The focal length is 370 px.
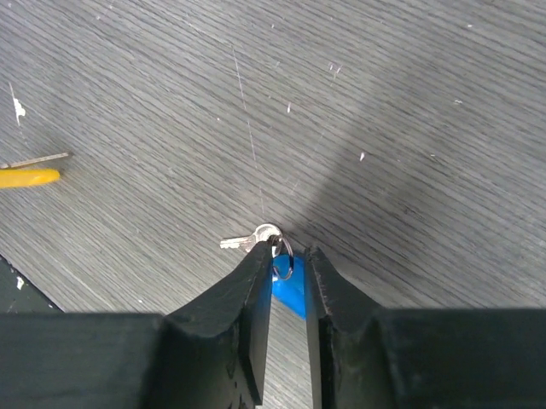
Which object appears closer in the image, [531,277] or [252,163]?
[531,277]

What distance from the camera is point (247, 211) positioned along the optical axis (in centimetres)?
16.2

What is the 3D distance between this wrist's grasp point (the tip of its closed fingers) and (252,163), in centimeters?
4.1

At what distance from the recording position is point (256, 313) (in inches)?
3.45

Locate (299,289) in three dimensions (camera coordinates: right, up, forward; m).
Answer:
(0.011, -0.035, 0.151)

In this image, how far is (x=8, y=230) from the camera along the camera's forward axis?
0.241 m

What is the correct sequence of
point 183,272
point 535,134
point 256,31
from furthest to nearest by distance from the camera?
point 183,272
point 256,31
point 535,134

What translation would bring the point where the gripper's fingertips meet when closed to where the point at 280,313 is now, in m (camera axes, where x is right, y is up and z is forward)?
(-0.002, -0.029, 0.014)

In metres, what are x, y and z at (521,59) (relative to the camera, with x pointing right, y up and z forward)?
(0.077, 0.045, 0.110)

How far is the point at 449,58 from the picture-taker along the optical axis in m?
0.118

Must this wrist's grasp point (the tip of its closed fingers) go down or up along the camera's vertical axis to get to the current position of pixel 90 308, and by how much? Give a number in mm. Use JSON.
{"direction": "down", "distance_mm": 41}

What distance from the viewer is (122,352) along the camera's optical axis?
33 millimetres

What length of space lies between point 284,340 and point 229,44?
12.9cm

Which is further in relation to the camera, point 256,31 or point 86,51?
point 86,51

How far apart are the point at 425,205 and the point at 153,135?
0.125 meters

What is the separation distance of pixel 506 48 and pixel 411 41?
1.15 inches

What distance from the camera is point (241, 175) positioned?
160mm

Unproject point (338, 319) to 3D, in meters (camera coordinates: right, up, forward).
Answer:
(0.013, -0.023, 0.074)

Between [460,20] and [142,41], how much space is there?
0.436 ft

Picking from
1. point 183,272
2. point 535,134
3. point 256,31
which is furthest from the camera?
point 183,272

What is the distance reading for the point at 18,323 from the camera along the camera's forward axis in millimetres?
36

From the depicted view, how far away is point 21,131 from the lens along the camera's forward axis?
0.218 m

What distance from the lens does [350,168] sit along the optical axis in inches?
5.47

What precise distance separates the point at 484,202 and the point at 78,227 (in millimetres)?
202

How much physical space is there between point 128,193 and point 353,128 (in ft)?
0.390

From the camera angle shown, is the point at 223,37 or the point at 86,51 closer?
the point at 223,37

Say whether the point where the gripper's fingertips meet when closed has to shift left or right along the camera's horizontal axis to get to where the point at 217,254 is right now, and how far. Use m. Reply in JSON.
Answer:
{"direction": "left", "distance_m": 0.031}
